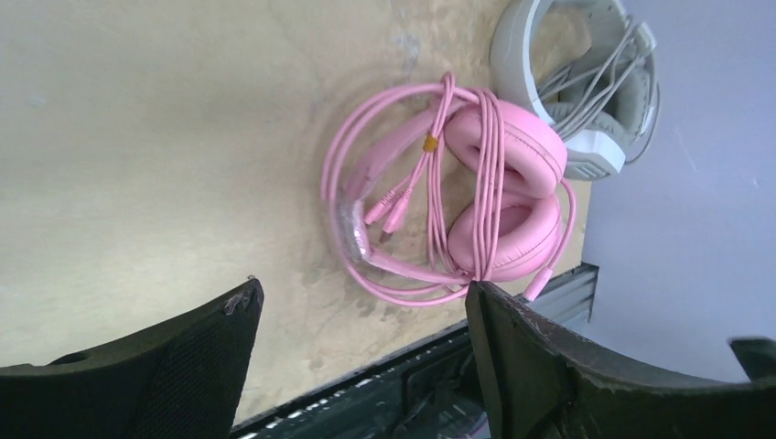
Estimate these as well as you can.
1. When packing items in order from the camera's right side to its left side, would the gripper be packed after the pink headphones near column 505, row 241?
yes
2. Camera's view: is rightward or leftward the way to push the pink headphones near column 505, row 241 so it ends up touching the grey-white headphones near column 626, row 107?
rightward
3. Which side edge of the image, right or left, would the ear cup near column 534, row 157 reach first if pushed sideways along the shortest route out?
right
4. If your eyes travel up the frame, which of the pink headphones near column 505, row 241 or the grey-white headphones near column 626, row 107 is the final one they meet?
the grey-white headphones
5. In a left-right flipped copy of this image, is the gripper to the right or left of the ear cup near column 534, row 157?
right
